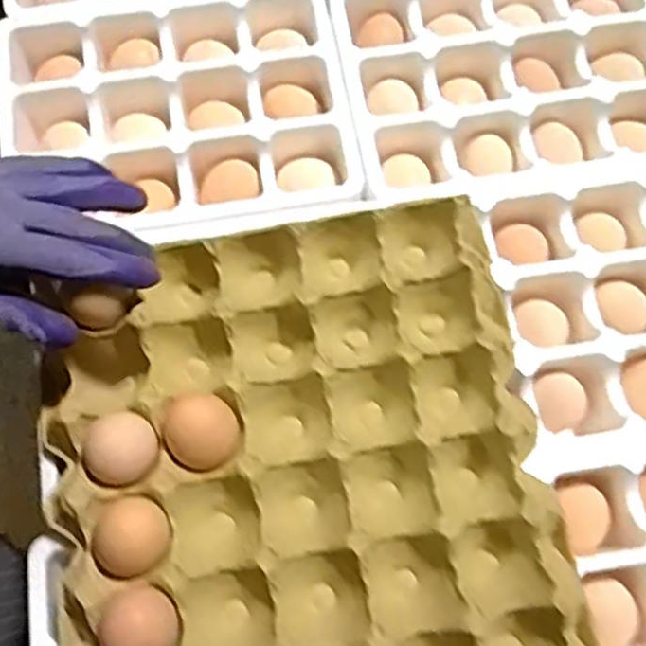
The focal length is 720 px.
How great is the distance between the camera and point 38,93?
521 mm

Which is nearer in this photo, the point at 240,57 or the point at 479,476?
the point at 479,476

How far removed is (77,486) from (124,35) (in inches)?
13.71

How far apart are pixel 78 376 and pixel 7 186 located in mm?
123

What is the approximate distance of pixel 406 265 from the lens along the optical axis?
482 millimetres

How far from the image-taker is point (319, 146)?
0.545 meters

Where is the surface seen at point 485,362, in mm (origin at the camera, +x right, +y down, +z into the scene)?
(94, 23, 419)

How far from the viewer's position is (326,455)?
402 millimetres

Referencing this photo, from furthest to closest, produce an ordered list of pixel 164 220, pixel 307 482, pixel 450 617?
pixel 164 220, pixel 307 482, pixel 450 617

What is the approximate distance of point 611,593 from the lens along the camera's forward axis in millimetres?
461

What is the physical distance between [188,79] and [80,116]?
3.48 inches

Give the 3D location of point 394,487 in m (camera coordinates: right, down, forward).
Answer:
(0.043, 0.098, 0.429)

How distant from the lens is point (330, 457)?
0.401 metres

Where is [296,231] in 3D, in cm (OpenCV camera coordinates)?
(-1.7, -5.6, 44.2)

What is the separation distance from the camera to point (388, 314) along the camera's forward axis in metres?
0.439

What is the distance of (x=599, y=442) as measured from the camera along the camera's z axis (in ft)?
1.472

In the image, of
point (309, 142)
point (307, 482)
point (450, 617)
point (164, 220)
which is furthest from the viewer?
point (309, 142)

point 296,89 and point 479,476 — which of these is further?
point 296,89

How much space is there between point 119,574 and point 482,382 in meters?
0.229

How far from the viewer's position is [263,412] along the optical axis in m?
0.438

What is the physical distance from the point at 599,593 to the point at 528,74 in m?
0.379

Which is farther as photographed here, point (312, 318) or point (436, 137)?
point (436, 137)

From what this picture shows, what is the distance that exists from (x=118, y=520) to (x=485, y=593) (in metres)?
0.205
